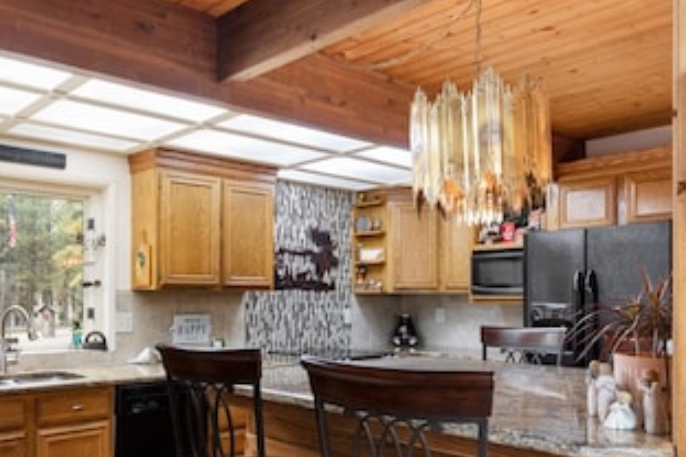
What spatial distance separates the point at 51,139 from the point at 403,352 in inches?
132

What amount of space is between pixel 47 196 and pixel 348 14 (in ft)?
7.97

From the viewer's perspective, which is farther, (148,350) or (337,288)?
(337,288)

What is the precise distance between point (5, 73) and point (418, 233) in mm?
3685

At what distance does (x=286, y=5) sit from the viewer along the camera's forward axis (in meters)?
2.40

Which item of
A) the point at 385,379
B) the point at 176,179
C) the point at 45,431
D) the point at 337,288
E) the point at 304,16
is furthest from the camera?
the point at 337,288

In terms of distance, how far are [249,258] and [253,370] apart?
265cm

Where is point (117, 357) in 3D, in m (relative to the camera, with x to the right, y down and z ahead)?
(-1.48, 0.84, 3.82)

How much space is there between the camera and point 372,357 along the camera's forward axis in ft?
15.5

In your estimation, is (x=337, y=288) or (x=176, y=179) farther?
(x=337, y=288)

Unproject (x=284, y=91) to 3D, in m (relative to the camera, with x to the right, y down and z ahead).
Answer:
(-0.30, -0.62, 2.99)

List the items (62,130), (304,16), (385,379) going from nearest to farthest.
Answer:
1. (385,379)
2. (304,16)
3. (62,130)

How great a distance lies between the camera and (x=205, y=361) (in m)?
1.78

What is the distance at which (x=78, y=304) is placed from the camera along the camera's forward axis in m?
3.86

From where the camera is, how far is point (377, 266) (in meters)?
5.63

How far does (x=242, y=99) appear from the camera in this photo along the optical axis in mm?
2791

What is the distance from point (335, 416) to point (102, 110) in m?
1.90

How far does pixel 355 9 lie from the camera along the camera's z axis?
2237mm

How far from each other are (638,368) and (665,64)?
2.20 metres

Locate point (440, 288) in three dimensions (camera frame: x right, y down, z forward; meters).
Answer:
(0.74, 0.52, 5.36)

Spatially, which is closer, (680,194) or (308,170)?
(680,194)

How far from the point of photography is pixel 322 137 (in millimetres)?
3699

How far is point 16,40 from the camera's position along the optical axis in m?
1.98
